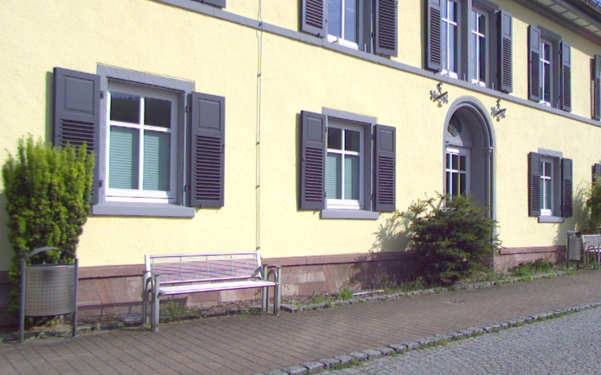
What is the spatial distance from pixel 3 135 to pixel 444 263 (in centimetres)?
711

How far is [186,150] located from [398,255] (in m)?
4.57

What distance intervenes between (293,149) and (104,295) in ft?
11.9

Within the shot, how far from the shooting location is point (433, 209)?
1029 cm

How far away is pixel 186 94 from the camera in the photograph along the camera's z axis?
25.9 ft

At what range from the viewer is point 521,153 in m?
13.4

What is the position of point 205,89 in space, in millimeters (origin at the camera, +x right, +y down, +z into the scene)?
(-1351, -1360, 8083)

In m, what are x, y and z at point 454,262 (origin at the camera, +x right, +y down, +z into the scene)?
(2.77, 1.30, 9.71)

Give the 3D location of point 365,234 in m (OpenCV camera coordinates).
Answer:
(1.19, 0.81, 9.88)

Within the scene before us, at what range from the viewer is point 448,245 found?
9.81m

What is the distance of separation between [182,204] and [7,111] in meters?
2.37

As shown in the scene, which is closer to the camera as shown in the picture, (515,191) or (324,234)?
(324,234)

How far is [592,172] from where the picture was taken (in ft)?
51.8

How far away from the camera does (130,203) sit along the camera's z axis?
7431 mm

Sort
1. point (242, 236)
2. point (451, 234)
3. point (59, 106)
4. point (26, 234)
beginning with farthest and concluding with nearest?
point (451, 234) > point (242, 236) > point (59, 106) > point (26, 234)

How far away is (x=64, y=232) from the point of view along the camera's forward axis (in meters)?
6.15

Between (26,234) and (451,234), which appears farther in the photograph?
(451,234)

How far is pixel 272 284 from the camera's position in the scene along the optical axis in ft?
23.4

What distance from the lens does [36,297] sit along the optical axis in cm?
572

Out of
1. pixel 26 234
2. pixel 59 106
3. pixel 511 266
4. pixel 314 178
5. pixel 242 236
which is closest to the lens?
pixel 26 234

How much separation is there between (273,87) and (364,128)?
224 centimetres

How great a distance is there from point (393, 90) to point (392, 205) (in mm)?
2132

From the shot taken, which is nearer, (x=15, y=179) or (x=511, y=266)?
(x=15, y=179)
